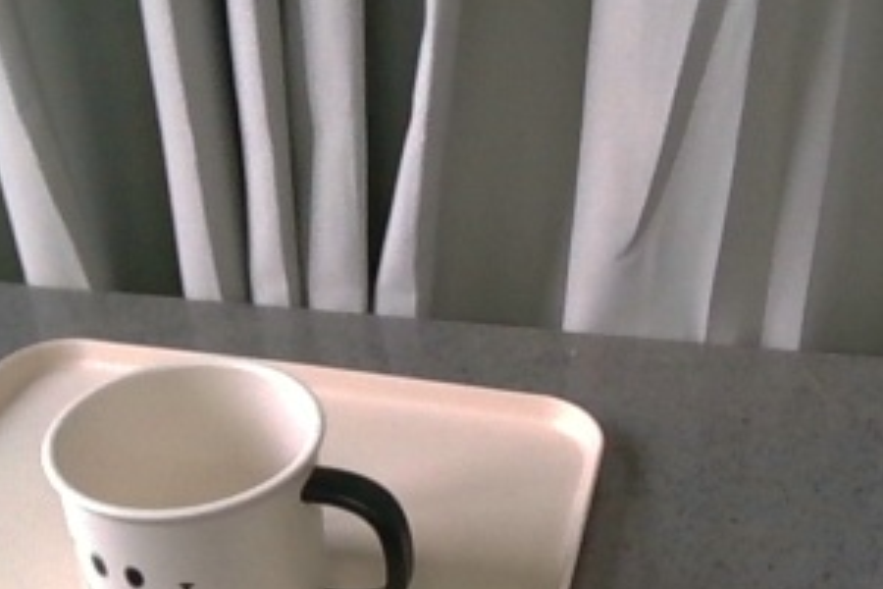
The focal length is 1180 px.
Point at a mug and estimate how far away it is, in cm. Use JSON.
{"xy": [181, 466], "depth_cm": 45.2}
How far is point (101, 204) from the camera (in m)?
0.67
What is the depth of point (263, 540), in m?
0.38
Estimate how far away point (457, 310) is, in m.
0.66
